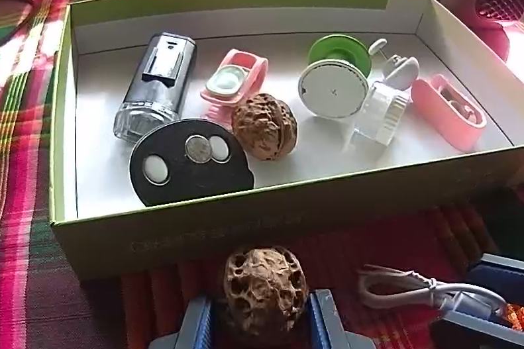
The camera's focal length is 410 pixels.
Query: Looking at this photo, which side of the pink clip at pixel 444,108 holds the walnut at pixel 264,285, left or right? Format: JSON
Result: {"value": "left"}
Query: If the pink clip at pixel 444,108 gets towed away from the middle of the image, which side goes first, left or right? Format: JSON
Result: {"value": "right"}
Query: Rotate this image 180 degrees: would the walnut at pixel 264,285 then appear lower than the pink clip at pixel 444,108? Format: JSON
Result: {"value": "no"}
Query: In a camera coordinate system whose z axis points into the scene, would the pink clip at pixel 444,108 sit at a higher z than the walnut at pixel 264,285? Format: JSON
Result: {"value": "yes"}
